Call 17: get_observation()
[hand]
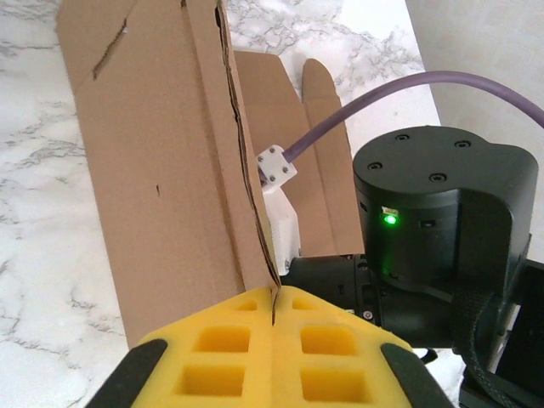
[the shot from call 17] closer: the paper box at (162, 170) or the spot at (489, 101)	the paper box at (162, 170)
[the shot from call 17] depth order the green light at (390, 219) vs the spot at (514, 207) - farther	the green light at (390, 219)
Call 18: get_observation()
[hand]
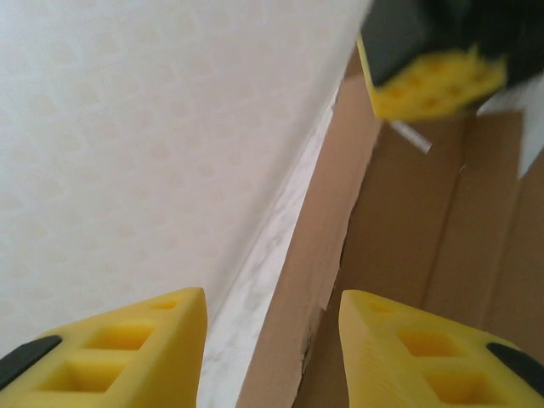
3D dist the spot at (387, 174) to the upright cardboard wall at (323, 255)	57 millimetres
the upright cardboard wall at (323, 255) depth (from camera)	177 millimetres
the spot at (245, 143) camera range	503 millimetres
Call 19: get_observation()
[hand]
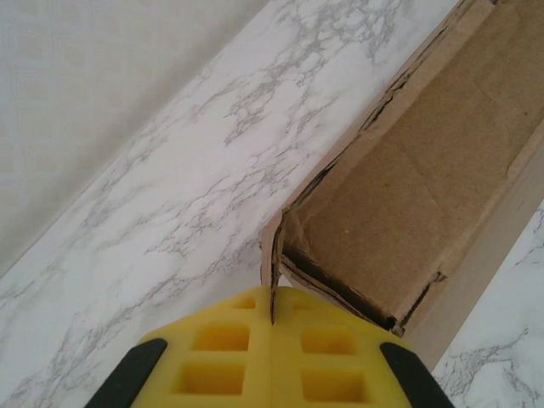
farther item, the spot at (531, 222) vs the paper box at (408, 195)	the spot at (531, 222)
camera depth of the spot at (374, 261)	89 millimetres
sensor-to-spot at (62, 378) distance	305 millimetres
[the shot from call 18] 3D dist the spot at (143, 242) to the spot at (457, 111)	458 millimetres
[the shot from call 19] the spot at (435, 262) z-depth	87 millimetres
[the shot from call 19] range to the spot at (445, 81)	107 millimetres
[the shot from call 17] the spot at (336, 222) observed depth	360 millimetres
